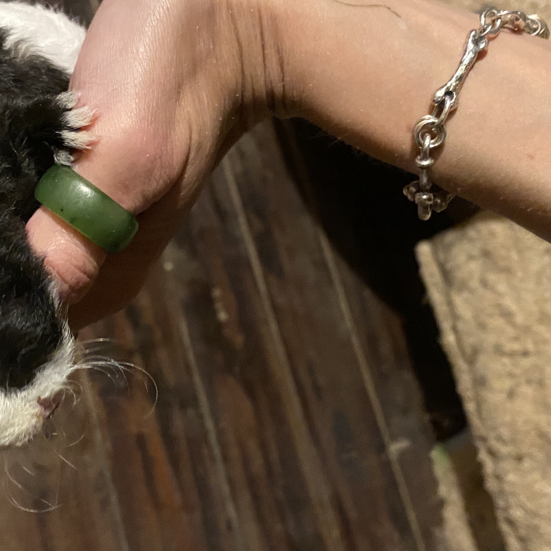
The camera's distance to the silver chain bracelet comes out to 22.3 centimeters.
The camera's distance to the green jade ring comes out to 20.4 centimeters.
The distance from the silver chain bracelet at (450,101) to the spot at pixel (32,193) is 10.7 centimeters.
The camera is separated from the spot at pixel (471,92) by 22.3 centimeters.
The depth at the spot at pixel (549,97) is 21.9 centimeters.
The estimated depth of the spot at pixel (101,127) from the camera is 20.9 centimeters.
